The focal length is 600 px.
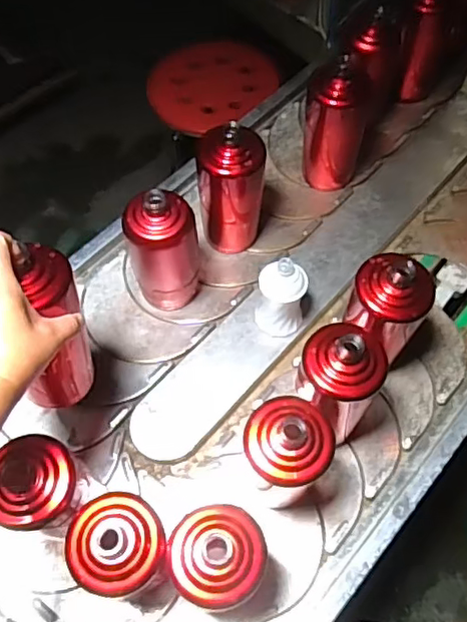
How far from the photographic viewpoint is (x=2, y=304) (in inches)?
18.33

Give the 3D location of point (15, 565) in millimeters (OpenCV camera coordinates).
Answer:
(-237, 277, 658)

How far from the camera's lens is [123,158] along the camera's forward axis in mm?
2129

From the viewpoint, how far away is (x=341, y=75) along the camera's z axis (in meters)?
0.763

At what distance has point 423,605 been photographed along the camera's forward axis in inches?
49.85

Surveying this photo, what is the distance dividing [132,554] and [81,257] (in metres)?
0.463

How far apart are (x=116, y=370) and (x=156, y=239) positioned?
0.179m

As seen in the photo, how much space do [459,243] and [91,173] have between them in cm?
147.3

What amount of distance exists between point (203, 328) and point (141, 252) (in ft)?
0.452

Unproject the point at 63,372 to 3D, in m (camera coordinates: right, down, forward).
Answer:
(-0.175, 0.063, 0.624)

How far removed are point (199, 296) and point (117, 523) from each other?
377mm

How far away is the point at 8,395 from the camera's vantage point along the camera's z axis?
0.433 m

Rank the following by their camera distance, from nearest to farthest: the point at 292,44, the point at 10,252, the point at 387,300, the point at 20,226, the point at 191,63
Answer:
the point at 10,252, the point at 387,300, the point at 292,44, the point at 191,63, the point at 20,226

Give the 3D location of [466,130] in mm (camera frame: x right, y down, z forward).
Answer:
(378, -293, 972)

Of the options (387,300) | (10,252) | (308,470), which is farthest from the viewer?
(387,300)

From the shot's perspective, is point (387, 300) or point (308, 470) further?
point (387, 300)

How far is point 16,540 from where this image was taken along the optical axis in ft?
2.182

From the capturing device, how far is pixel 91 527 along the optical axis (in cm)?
49.8

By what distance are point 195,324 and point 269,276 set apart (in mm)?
146

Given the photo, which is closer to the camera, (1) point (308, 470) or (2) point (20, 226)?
(1) point (308, 470)

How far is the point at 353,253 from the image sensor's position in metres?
0.843

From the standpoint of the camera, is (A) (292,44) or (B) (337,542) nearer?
(B) (337,542)

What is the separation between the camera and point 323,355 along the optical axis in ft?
1.927
